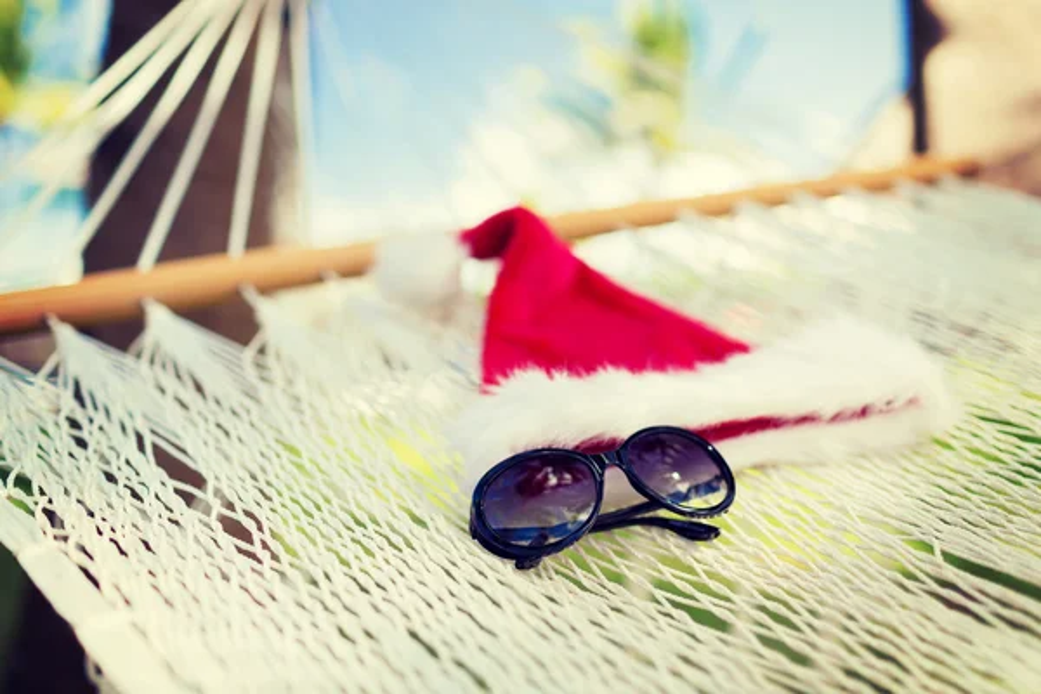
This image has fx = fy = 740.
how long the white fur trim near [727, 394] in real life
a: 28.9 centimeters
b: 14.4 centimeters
a
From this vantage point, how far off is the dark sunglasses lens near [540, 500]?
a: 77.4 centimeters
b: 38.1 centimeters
b
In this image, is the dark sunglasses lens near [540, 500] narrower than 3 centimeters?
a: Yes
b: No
b
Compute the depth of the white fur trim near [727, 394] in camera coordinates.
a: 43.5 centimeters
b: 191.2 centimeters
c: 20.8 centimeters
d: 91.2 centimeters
a
